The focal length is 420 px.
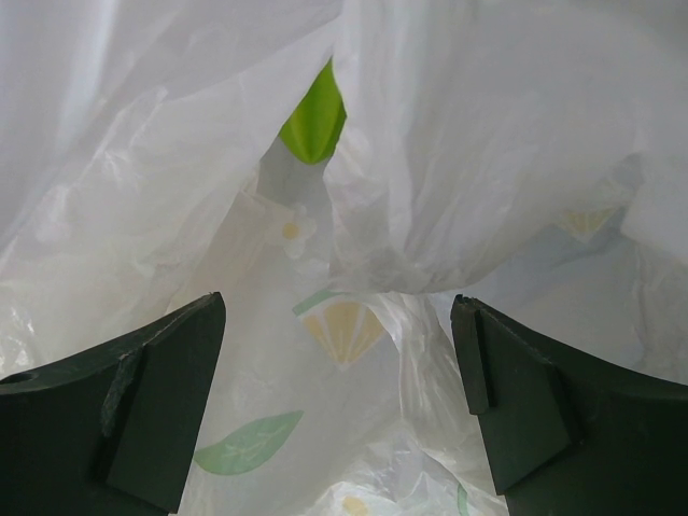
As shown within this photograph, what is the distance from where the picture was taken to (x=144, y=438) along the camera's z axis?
0.307ft

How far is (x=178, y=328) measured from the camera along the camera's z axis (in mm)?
111

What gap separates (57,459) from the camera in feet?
0.217

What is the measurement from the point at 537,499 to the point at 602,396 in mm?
37

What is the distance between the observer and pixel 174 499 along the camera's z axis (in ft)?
0.362

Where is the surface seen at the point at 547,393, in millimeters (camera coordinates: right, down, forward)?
(41, 27, 85)

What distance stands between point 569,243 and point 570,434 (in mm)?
160

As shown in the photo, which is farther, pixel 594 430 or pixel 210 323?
pixel 210 323

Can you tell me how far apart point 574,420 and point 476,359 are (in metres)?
0.056

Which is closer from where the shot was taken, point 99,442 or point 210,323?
point 99,442

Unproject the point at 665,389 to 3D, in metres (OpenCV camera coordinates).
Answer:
(0.053, 0.022, 0.069)

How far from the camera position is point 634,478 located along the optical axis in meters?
0.062

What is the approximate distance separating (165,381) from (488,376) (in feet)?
0.285

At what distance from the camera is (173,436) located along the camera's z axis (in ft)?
0.356

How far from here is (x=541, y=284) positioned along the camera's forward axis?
0.216m

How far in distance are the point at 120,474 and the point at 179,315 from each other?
0.153 feet

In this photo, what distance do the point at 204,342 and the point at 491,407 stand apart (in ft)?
0.285

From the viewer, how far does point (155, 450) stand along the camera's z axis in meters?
0.098

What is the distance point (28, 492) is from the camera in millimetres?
64

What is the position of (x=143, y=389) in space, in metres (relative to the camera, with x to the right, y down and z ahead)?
(-0.044, 0.029, 0.092)
